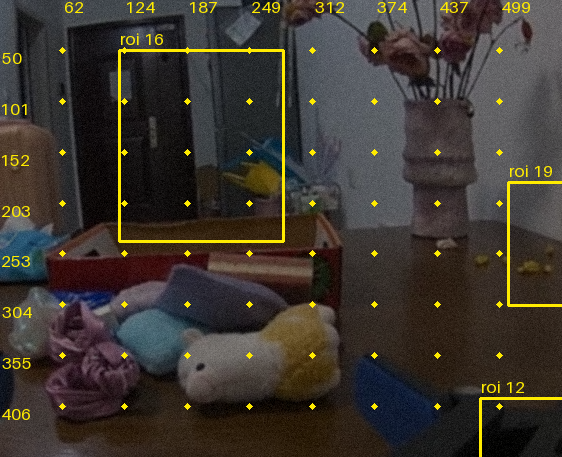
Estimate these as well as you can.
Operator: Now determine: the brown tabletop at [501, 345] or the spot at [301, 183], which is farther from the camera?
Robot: the spot at [301, 183]
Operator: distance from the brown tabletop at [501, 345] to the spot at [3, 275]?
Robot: 25.6 inches
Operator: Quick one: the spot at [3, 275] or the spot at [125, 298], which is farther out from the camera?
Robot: the spot at [3, 275]
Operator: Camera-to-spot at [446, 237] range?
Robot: 35.0 inches
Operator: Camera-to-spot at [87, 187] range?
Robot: 193.7 inches
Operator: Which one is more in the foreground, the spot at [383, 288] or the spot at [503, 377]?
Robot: the spot at [503, 377]
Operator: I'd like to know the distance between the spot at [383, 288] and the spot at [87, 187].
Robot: 187.5 inches
